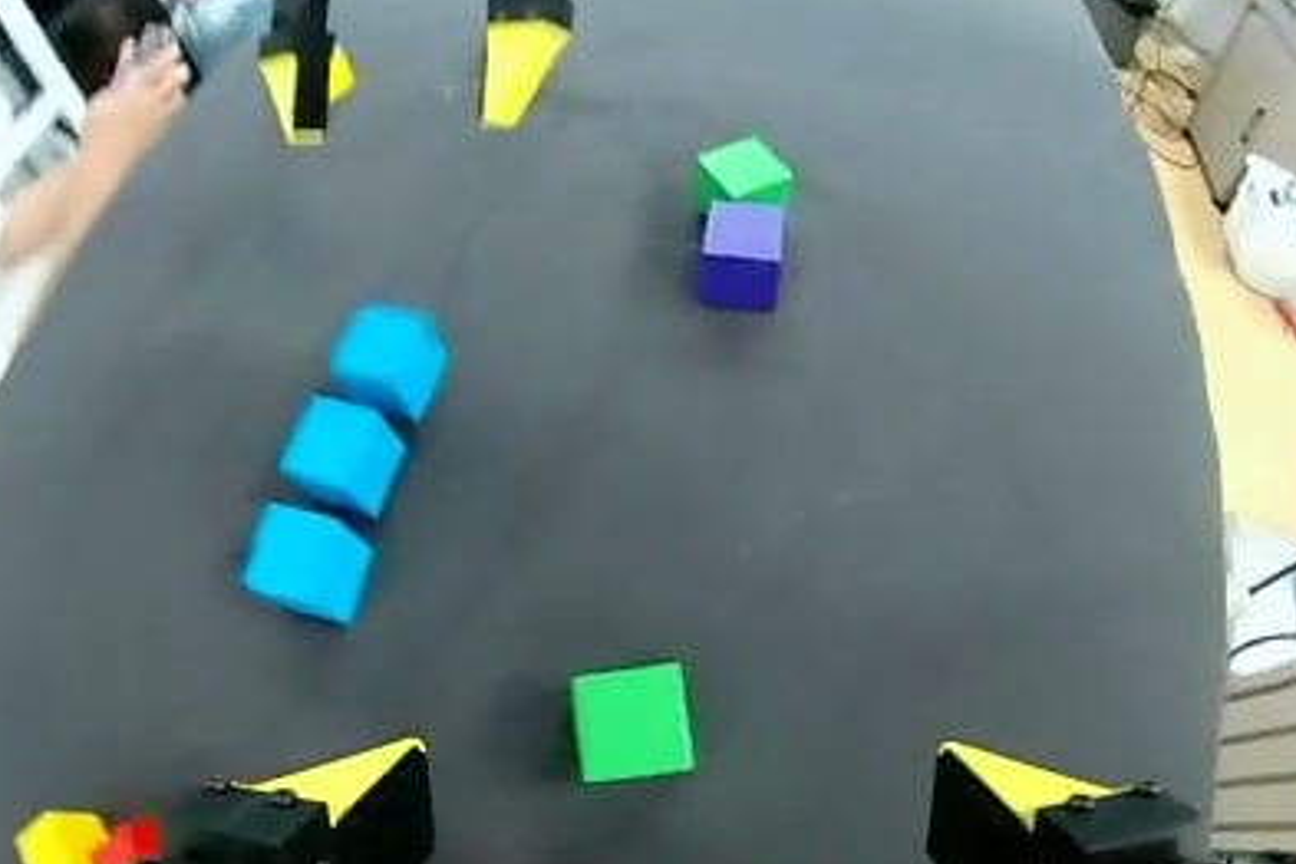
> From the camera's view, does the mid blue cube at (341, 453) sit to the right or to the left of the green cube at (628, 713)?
left
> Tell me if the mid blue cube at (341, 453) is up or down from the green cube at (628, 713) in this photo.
up
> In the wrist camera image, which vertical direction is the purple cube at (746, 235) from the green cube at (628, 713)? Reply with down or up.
up
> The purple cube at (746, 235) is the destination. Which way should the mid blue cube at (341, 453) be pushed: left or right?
right
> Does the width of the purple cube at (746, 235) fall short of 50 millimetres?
Yes.
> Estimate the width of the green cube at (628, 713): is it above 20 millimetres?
Yes.
